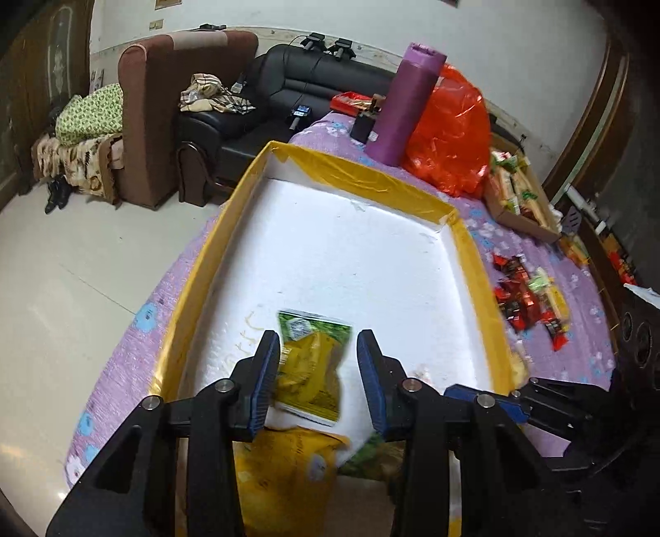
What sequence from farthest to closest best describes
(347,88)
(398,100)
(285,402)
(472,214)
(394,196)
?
(347,88) > (472,214) > (398,100) > (394,196) > (285,402)

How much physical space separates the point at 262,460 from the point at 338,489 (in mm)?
58

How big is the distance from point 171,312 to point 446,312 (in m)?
0.226

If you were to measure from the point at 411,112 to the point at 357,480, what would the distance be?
16.71 inches

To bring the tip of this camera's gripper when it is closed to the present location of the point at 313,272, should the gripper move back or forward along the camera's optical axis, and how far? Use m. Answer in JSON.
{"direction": "forward", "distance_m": 0.067}

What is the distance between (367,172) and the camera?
0.821 feet

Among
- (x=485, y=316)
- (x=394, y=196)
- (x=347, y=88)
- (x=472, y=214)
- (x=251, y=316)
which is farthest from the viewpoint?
(x=347, y=88)

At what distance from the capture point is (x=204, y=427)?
2.21 inches

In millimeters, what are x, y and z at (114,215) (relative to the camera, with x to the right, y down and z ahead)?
(-1167, -318, 1086)

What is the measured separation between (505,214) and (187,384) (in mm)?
484

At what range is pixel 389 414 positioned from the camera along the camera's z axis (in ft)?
0.224

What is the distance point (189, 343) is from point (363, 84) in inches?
59.47

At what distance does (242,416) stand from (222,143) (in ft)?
3.802

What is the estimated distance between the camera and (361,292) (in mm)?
199

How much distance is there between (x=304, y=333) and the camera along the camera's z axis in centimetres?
14.5

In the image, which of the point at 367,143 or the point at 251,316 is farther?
the point at 367,143

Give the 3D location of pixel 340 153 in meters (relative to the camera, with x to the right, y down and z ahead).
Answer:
(0.033, -0.173, 0.347)

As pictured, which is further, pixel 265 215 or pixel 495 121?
pixel 495 121

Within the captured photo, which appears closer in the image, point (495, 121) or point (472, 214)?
point (472, 214)

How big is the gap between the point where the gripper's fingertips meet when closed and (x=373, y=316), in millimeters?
72

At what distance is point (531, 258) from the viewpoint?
340 mm

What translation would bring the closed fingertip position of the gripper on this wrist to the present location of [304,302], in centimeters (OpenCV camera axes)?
(-0.9, -1.3, 4.8)

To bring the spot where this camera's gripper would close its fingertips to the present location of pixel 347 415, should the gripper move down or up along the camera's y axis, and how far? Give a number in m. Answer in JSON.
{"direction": "down", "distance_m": 0.054}

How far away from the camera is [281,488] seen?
80mm

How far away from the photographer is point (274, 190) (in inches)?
9.60

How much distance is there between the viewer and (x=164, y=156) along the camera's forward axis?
3.302 feet

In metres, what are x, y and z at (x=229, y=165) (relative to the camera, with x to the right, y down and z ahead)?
(-0.397, -0.473, 1.021)
